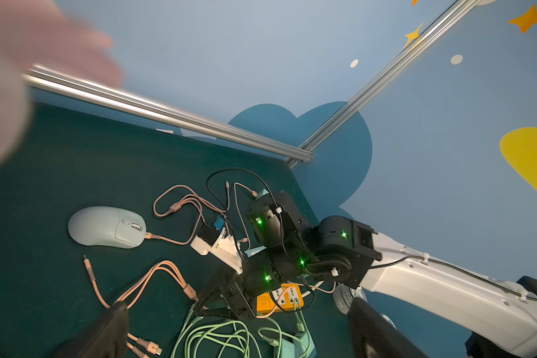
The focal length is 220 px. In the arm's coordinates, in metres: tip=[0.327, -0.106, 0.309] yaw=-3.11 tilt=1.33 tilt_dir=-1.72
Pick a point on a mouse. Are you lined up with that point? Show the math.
Mouse: pixel (99, 225)
Where the gripper would land if lowered vertically: below the image
Gap right in the image ≈ -0.063 m
Gap up in the image ≈ 0.157 m
Image right, in the arm's axes = (cos(yaw), sin(yaw)) = (cos(-3.11), sin(-3.11)) = (-1.000, -0.032)
Image up, in the arm's axes = (-sin(yaw), cos(yaw)) = (0.032, -1.000)
Move = gap right * image right + gap up * image up = -0.063 * (-1.000, -0.032) + 0.157 * (0.032, -1.000) = (0.068, -0.155) m
New position = tip + move = (0.327, -0.106) + (0.068, -0.155) = (0.395, -0.261) m
Length of the move = sqrt(0.068^2 + (-0.155)^2) = 0.169 m
Lined up (within 0.02 m)? 0.169 >= 0.02, so no
